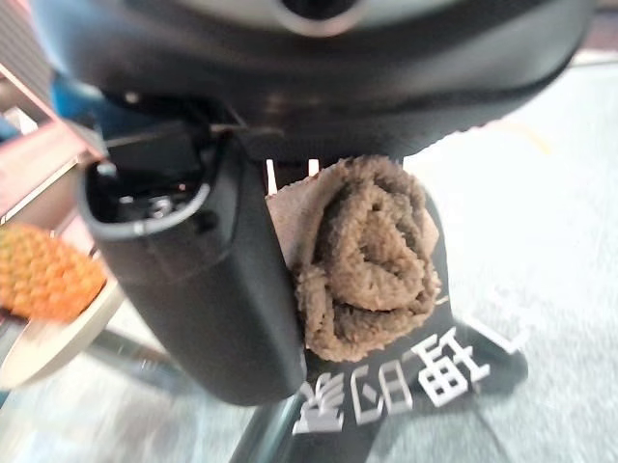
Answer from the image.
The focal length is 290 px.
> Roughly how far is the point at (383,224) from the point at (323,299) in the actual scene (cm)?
approx 2.6 cm
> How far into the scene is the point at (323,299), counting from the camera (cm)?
8.1 cm, roughly.
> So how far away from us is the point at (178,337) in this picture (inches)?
2.8 in, roughly.
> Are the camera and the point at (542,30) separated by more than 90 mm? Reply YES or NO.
NO.
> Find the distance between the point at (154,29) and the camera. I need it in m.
That's 0.044 m.
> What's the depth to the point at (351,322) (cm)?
Roughly 8.3 cm.
